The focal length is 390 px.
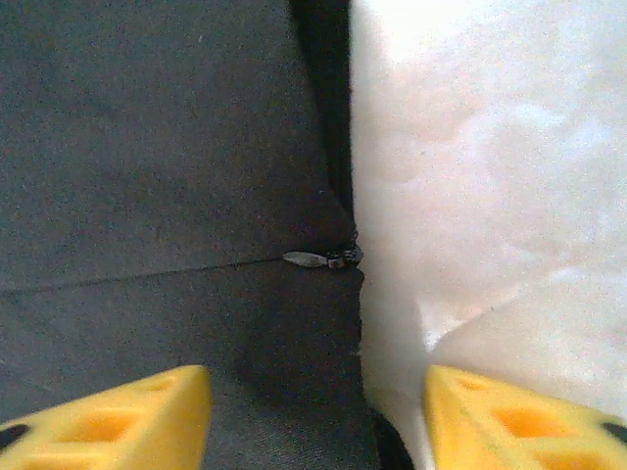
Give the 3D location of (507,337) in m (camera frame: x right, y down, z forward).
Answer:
(0.043, 0.022, 0.084)

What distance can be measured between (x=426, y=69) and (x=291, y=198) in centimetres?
4.2

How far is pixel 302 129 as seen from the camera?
0.092 m

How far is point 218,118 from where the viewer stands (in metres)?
0.099

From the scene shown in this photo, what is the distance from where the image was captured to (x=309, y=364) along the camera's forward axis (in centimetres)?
10.0

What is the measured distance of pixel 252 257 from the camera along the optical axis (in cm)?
10.2

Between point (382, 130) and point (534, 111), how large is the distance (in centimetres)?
3.1

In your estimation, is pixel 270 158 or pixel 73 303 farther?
pixel 73 303

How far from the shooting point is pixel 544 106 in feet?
0.242

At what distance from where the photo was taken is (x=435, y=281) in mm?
90

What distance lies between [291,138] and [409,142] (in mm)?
28

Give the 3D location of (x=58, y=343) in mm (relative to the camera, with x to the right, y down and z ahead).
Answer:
(-89, 36, 133)

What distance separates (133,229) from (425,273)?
84 mm

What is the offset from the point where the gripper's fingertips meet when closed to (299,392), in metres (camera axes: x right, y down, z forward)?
(-0.004, 0.005, 0.008)

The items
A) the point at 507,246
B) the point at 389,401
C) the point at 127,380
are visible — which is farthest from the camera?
the point at 127,380

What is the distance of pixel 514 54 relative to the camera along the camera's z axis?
0.075m

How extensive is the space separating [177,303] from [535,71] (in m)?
0.104

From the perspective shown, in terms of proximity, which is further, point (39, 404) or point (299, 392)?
point (39, 404)

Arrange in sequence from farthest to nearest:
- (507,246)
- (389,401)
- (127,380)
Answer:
(127,380) > (389,401) > (507,246)

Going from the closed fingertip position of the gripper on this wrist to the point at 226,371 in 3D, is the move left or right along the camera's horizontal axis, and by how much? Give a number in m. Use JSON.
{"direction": "left", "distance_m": 0.025}

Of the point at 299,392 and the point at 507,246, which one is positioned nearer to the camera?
the point at 507,246

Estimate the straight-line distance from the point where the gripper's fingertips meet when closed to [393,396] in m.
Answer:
0.022

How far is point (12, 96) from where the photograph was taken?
12.4 cm

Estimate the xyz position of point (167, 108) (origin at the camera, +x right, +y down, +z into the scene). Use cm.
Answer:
(-4.0, -3.6, 10.4)

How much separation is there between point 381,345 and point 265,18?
0.085 metres

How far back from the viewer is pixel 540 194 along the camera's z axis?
0.077m

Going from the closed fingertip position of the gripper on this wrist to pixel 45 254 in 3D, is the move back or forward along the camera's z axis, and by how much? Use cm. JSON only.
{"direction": "forward", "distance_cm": 3.5}
